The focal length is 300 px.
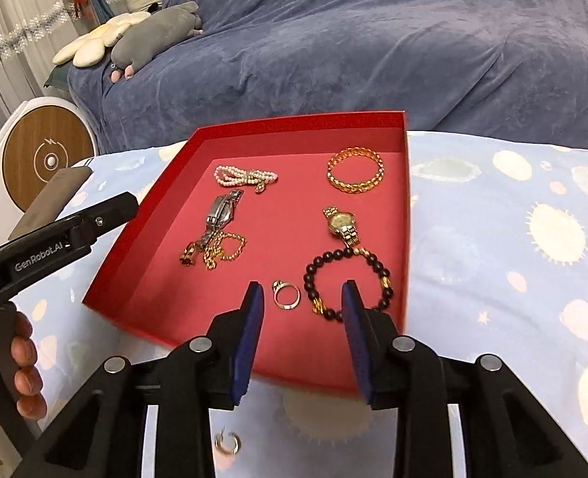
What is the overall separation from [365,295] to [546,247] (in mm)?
162

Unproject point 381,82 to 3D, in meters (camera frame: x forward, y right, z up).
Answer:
(0.612, 0.208, 0.369)

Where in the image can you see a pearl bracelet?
(245,177)

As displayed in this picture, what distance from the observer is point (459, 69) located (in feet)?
1.72

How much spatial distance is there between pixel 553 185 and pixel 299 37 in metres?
0.69

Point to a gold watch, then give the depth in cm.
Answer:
[342, 225], 22.7 cm

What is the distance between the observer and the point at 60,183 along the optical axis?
44.6cm

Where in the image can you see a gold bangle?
(355, 170)

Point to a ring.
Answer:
(286,294)

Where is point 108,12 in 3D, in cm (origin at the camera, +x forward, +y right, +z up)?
(104.9, -108.7, 124.9)

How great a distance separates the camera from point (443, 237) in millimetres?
213

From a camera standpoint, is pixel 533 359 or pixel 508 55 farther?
pixel 508 55

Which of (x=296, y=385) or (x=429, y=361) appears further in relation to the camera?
(x=296, y=385)

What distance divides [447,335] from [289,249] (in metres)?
0.14

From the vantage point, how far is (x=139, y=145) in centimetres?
99.4

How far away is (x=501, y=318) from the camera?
16.2 cm

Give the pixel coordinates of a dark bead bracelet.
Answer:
(310,278)

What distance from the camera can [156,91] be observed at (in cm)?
82.2

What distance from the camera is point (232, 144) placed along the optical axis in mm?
331

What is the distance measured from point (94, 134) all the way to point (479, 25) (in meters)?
1.44

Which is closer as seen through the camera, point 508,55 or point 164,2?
point 508,55

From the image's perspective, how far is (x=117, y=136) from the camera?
99.0 centimetres

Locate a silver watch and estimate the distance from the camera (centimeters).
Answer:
[221,212], 27.9 centimeters
